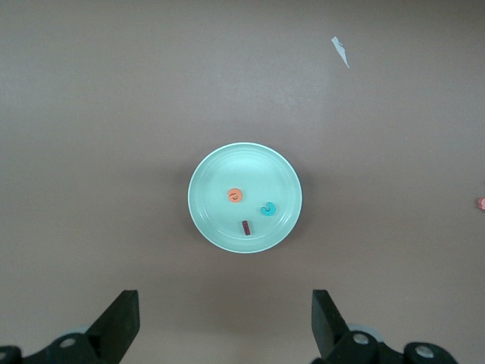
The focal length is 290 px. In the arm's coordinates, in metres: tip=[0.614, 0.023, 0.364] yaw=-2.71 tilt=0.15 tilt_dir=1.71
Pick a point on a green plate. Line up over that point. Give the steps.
Green plate: at (248, 167)
Spot straight below the gripper: (247, 173)
Gap right in the image ≈ 0.001 m
Gap up in the image ≈ 0.012 m
Image right, in the arm's axes = (cos(yaw), sin(yaw)) = (cos(-2.71), sin(-2.71)) = (-0.908, -0.418)
Image up, in the arm's axes = (-sin(yaw), cos(yaw)) = (0.418, -0.908)
Move = gap right × image right + gap up × image up = 0.001 × (-0.908, -0.418) + 0.012 × (0.418, -0.908) = (0.004, -0.011) m
Target = tip + move = (0.614, 0.023) + (0.004, -0.011) = (0.618, 0.012) m
Distance to move = √(0.004² + (-0.011)²) = 0.012 m
Lined up to begin with (within 0.02 m)? 0.012 < 0.02, so yes
